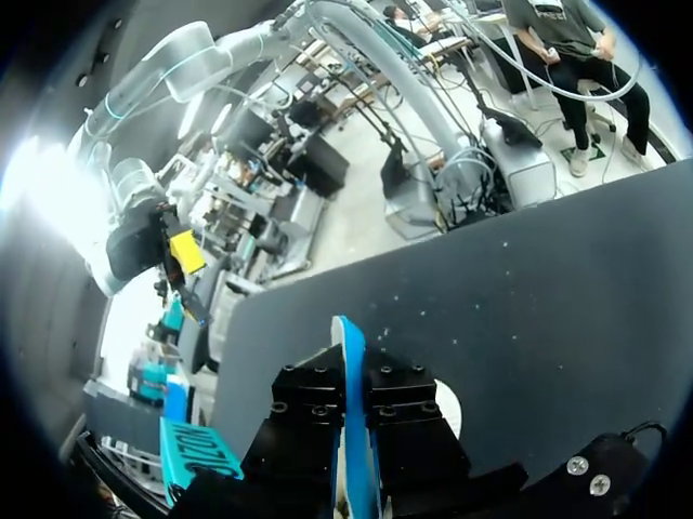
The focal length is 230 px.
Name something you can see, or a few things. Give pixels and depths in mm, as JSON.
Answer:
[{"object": "blue insole", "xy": [352, 411], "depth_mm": 81}]

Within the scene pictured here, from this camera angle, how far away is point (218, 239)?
3.377 meters

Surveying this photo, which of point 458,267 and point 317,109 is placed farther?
point 317,109

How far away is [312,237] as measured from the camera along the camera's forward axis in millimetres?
1954

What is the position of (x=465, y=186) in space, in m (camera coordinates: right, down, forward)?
(0.508, -0.361, 0.909)

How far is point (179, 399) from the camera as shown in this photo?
0.835 metres

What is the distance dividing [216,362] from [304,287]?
103.6 cm

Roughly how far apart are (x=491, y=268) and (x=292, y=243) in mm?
2082

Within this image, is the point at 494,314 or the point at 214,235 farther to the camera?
the point at 214,235

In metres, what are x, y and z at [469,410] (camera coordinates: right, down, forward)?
(0.092, 0.114, 0.137)

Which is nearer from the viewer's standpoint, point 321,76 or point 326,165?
point 326,165

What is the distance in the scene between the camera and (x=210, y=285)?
43.35 inches

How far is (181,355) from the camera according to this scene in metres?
1.181

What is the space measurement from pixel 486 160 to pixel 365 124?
2.350 meters

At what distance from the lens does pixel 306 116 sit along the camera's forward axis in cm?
330.6

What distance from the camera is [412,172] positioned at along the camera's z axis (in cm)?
99.9

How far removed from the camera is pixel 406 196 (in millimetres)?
958

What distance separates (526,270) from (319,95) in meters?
4.139
